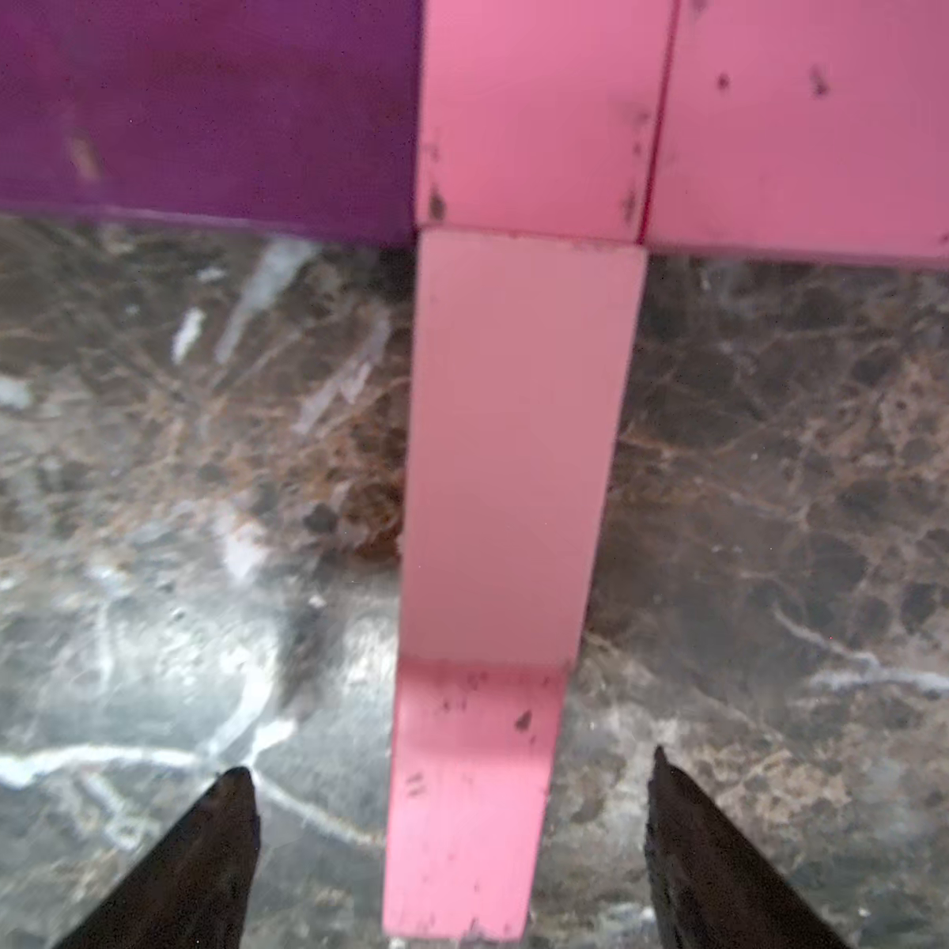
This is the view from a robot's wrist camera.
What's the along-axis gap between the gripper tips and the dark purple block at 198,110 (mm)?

Roughly 13 mm ahead of the tips.

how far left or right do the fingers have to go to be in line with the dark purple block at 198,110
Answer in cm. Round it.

Approximately 3 cm left.

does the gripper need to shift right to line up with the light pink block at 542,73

Yes.

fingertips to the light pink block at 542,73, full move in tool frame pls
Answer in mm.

It's 10 mm right, 100 mm up and 14 mm forward.

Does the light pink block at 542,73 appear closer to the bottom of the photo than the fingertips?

No.

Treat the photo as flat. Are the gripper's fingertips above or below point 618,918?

In the photo, the gripper's fingertips are above point 618,918.

